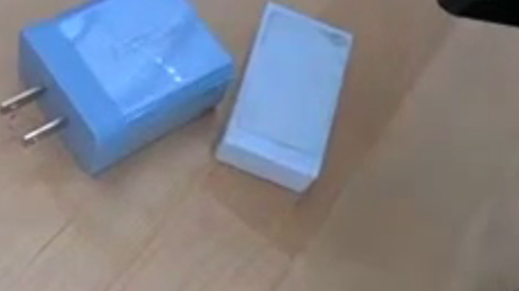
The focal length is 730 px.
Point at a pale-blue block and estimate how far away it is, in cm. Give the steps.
Location: (125, 59)
Endpoints: (45, 109), (202, 20)
Size in the image = √((202 − 45)² + (109 − 20)²) = 180 px
Real size ≈ 5.9 cm
Distance from the camera = focal length × real size ÷ size in the image = 730 × 5.9 ÷ 180 = 23.9 cm
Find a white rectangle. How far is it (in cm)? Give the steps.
Location: (280, 120)
Endpoints: (243, 83), (335, 113)
Size in the image = √((335 − 243)² + (113 − 83)²) = 97 px
Real size ≈ 3.5 cm
Distance from the camera = focal length × real size ÷ size in the image = 730 × 3.5 ÷ 97 = 26.3 cm
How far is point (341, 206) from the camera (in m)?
0.264
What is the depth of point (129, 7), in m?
0.237
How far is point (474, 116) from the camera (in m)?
0.295
